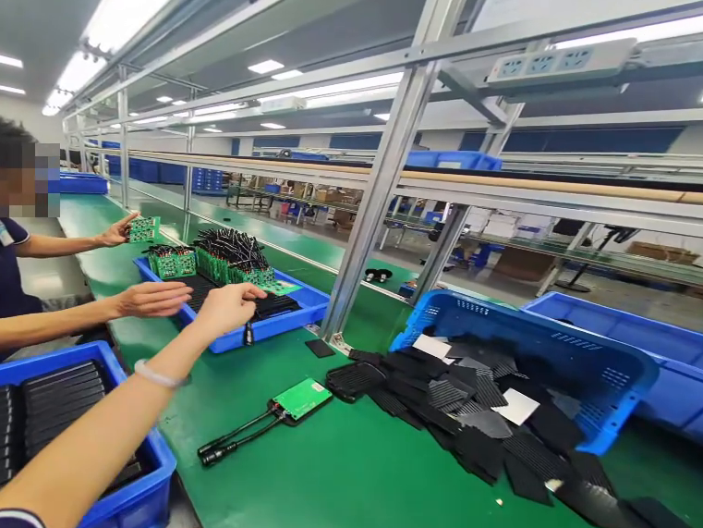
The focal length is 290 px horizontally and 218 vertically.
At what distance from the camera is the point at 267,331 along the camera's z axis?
645mm

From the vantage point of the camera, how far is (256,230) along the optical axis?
603.8cm

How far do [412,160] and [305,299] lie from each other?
54.6 cm

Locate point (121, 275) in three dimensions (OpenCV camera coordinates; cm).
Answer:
(-198.2, 14.3, 218.9)

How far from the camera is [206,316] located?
0.339 meters

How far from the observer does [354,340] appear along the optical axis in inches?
34.41

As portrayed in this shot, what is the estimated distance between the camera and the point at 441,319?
2.561ft

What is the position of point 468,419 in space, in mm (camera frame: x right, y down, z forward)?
(190, 347, 560)

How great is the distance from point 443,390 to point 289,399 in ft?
0.945

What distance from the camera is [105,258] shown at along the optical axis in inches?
84.48

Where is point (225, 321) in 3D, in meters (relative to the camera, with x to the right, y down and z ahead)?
(-0.154, 0.096, 0.342)

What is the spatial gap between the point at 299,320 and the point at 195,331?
40.5 centimetres

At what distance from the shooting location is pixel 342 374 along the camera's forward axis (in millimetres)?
572

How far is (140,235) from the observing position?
75.0 cm

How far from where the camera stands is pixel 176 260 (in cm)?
80.9
